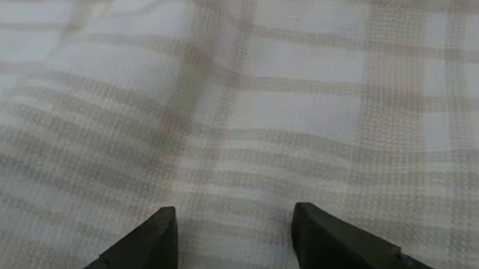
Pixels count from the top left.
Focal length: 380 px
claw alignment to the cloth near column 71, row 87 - 52 millimetres to the left, 36 millimetres up.
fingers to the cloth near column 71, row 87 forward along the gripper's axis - 29 millimetres.
